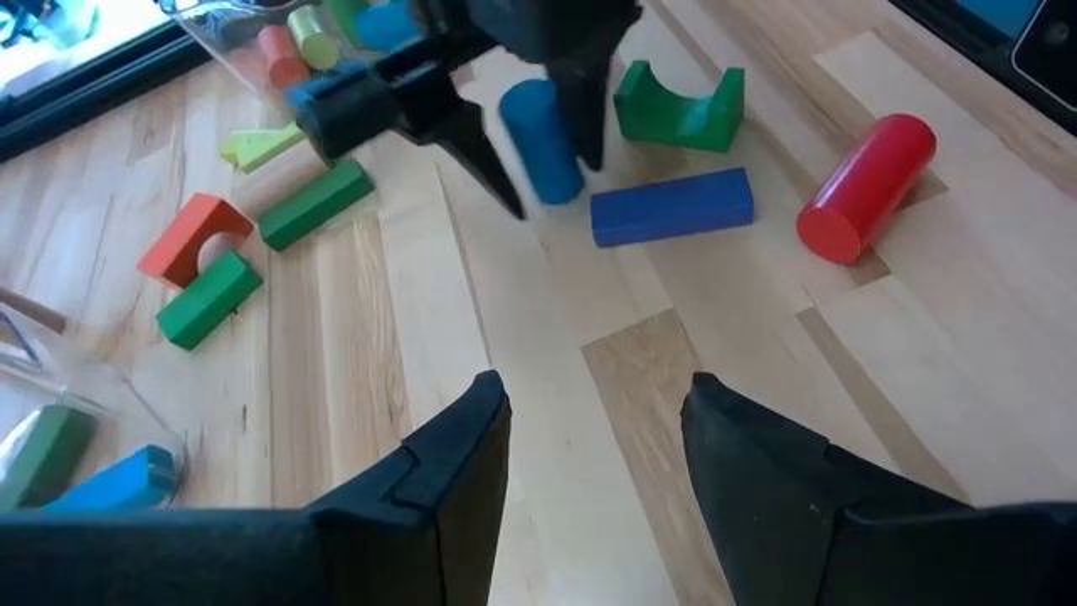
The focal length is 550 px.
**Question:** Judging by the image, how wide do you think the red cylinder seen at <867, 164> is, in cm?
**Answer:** 2.8 cm

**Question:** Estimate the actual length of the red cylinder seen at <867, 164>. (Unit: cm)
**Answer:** 6.8 cm

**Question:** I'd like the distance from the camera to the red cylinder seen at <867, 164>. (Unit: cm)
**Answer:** 22.2 cm

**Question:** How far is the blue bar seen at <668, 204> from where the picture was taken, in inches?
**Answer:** 10.2 in

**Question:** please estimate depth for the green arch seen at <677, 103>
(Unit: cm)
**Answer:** 29.3 cm

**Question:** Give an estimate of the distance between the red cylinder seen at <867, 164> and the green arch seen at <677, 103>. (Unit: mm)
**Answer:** 106 mm

